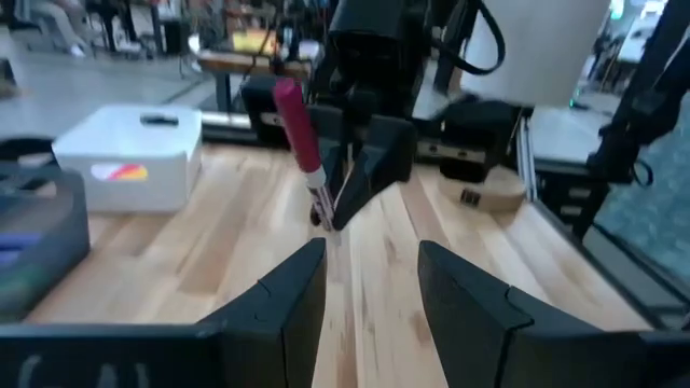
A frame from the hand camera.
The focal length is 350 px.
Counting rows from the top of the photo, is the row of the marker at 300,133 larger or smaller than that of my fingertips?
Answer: smaller
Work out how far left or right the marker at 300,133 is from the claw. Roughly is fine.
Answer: left by 3 cm
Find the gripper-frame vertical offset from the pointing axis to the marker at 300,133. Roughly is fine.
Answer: up by 3 cm
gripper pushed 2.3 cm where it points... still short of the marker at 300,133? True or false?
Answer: true
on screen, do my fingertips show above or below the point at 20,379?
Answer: above
